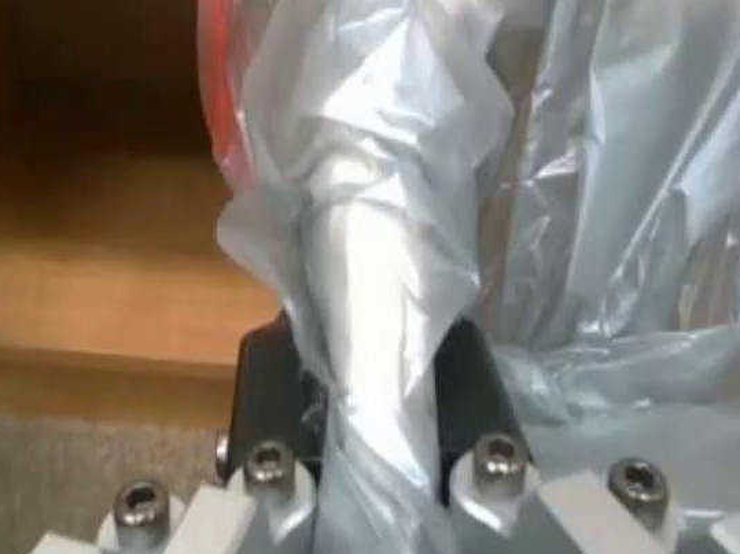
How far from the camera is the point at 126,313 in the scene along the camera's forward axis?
19.18 inches

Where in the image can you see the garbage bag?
[519, 103]

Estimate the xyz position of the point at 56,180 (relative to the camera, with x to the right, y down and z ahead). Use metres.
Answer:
(-0.272, -0.063, 0.554)

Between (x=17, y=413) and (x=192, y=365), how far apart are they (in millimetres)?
139

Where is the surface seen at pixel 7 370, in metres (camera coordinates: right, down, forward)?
(-0.262, 0.051, 0.459)

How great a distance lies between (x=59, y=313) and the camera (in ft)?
1.550

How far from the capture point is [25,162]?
1.841ft

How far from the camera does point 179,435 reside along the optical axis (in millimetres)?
505

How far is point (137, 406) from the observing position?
1.621 ft

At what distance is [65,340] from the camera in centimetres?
46.1

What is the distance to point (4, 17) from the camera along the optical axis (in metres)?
0.590

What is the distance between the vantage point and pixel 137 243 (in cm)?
53.1
